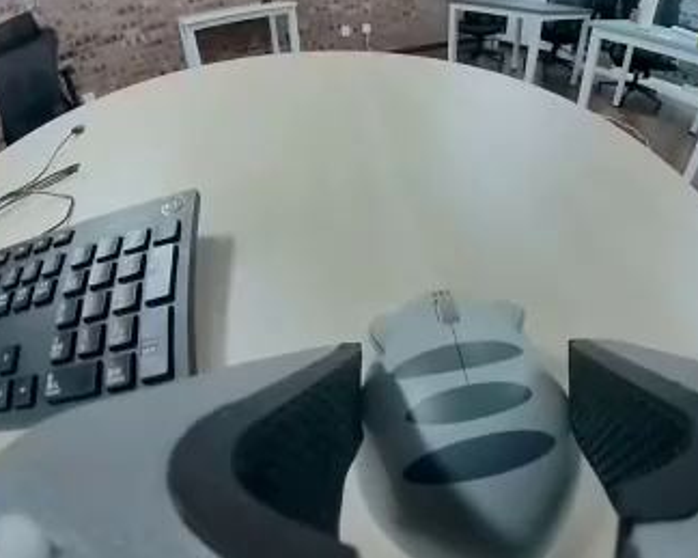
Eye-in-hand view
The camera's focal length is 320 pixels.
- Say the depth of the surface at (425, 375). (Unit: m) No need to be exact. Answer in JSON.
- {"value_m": 0.07}
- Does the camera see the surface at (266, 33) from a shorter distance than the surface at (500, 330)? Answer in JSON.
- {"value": false}
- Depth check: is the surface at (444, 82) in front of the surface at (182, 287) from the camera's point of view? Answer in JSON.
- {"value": false}
